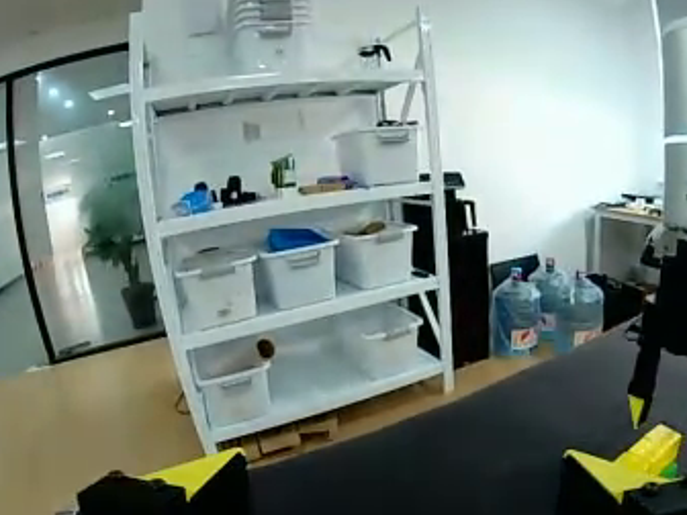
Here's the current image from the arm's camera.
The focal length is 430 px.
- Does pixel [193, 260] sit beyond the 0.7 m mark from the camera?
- Yes
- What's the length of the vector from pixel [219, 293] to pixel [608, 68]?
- 3.05 m
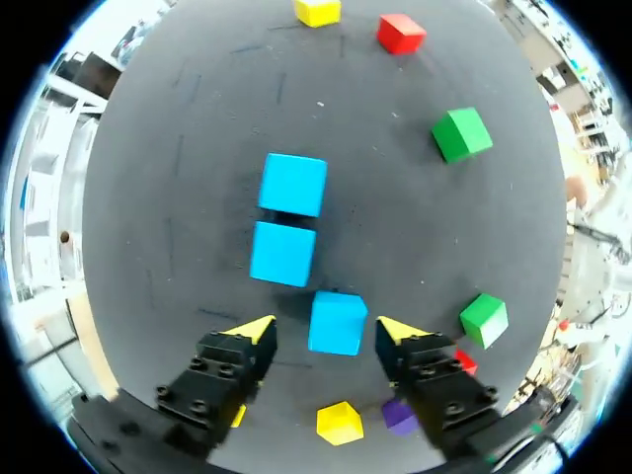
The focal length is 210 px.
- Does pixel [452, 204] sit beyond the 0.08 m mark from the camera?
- Yes
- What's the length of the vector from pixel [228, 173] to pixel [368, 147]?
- 0.10 m
